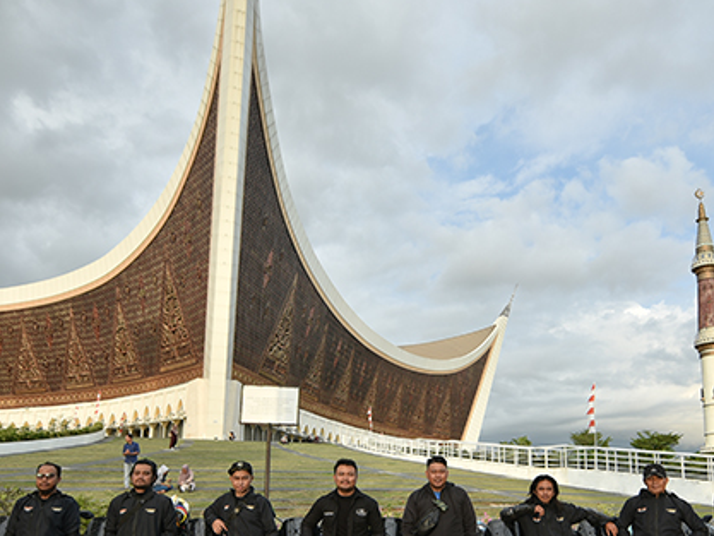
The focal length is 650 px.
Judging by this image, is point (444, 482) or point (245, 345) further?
point (245, 345)

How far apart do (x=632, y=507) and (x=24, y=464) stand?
56.8ft

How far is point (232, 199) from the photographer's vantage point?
2888 cm

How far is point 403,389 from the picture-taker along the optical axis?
1780 inches

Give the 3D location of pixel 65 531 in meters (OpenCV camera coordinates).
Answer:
(-1.82, 1.67, 4.11)

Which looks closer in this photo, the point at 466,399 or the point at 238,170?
the point at 238,170

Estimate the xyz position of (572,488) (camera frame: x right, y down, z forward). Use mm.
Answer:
(5124, 5248, 14790)

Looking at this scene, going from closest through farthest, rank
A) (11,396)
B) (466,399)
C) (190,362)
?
(190,362), (11,396), (466,399)

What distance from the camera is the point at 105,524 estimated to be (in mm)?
4219

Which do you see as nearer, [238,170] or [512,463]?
[512,463]

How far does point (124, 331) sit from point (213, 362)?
242 inches

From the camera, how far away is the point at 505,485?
14518mm

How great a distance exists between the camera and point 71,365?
110 feet

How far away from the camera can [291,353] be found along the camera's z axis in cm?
3304

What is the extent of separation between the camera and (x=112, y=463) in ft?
56.7

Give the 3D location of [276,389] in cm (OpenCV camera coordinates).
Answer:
(-368, 573, 3029)

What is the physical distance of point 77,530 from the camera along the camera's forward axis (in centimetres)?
420

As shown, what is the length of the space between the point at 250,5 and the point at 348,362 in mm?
19552

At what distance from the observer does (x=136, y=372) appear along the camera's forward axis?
1224 inches

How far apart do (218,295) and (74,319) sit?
9.48 meters

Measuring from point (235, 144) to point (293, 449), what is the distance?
13407mm

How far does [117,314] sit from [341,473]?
99.6 ft

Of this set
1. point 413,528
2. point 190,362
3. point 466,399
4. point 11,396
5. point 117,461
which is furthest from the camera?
point 466,399
